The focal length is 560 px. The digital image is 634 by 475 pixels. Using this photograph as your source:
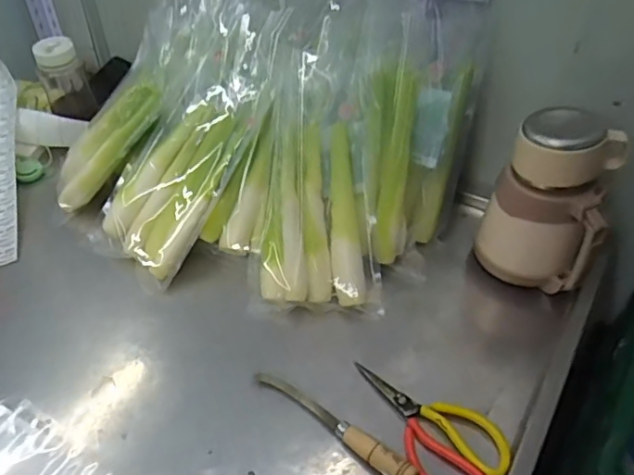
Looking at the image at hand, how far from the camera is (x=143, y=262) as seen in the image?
0.748 m

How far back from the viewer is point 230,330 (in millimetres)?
697

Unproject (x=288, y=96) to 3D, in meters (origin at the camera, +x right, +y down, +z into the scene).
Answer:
(-0.042, -0.193, 0.779)

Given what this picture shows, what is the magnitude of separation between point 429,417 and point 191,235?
382 mm

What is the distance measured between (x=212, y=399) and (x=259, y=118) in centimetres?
39.1

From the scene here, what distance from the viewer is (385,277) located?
760mm

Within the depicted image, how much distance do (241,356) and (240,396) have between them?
0.054 metres

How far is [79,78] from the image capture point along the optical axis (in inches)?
41.15

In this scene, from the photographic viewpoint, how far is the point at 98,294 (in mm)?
736

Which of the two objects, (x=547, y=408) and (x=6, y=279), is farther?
(x=6, y=279)

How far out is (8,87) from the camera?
1.003m

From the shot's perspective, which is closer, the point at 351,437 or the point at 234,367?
the point at 351,437

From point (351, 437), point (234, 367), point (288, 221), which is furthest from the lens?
point (288, 221)

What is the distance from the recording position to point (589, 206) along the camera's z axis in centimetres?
67.3

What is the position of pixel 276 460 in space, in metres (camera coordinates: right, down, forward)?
(-0.044, 0.240, 0.582)

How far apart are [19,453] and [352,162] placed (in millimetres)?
540

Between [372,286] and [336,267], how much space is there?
0.179 ft

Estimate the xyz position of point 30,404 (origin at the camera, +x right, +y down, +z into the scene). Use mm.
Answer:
(-339, 197, 613)

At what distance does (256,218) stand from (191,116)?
7.21 inches

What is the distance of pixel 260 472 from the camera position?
1.875 feet

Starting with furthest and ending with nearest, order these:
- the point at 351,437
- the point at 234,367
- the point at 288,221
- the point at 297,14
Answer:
the point at 297,14, the point at 288,221, the point at 234,367, the point at 351,437

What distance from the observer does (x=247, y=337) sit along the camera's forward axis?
69.1cm
